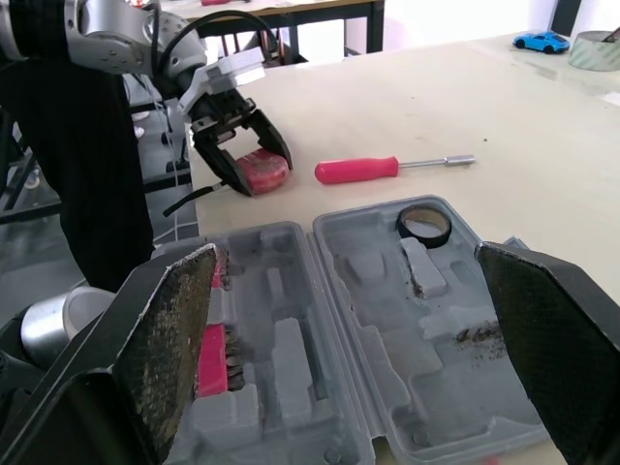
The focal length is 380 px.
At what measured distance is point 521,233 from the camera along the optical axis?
303mm

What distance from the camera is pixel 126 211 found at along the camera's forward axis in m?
0.847

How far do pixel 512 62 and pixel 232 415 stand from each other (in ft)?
2.370

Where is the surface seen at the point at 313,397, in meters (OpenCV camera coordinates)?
(0.002, 0.089, 0.205)

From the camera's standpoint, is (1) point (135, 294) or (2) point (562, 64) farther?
(2) point (562, 64)

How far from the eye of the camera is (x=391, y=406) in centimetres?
19.4

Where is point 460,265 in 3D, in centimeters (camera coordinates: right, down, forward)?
(10.8, 2.4, 26.9)

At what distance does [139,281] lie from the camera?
6.8cm

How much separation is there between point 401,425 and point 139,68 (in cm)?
36.8

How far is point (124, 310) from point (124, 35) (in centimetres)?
35.1

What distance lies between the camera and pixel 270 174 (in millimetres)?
376

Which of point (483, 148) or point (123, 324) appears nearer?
point (123, 324)

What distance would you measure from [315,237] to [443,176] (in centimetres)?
15.9

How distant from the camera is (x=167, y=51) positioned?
0.339 meters

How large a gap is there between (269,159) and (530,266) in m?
0.338

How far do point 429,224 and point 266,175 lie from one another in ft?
0.536

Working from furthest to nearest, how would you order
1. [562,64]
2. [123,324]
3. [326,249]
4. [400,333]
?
[562,64] → [326,249] → [400,333] → [123,324]

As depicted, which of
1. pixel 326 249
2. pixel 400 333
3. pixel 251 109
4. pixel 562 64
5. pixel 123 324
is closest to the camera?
pixel 123 324

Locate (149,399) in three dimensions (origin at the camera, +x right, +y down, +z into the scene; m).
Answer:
(-0.026, 0.027, 0.061)

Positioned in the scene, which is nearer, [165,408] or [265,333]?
[165,408]

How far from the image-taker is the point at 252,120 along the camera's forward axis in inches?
15.33

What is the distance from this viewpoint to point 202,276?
8.7cm

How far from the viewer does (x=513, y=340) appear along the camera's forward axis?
8.4 cm
